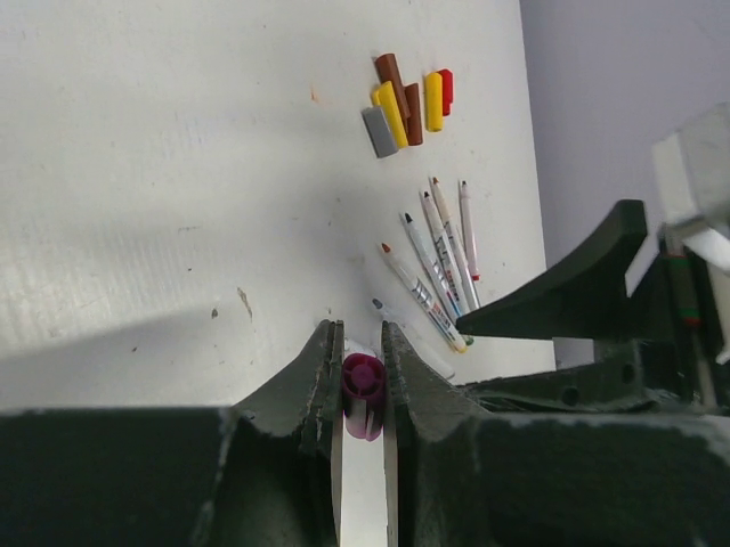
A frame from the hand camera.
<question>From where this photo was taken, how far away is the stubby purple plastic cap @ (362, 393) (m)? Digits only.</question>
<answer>0.115</answer>
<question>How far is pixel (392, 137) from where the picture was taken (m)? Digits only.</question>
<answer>0.280</answer>
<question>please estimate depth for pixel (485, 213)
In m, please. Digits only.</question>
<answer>0.426</answer>
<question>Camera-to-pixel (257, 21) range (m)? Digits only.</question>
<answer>0.209</answer>
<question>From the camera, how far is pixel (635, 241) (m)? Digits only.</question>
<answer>0.188</answer>
